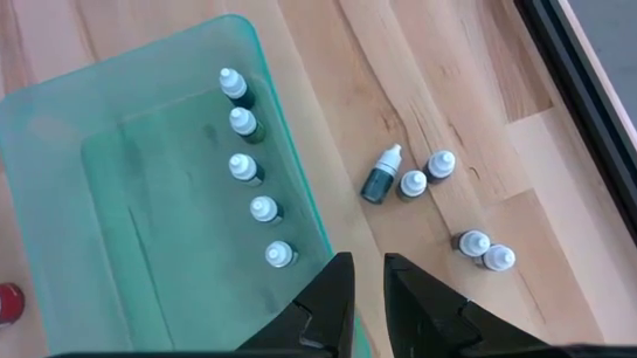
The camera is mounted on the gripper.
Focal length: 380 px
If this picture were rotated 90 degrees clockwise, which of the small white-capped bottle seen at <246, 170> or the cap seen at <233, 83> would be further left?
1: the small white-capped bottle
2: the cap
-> 1: the small white-capped bottle
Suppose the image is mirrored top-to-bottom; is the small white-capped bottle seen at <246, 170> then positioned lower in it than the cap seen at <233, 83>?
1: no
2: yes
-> 1: no
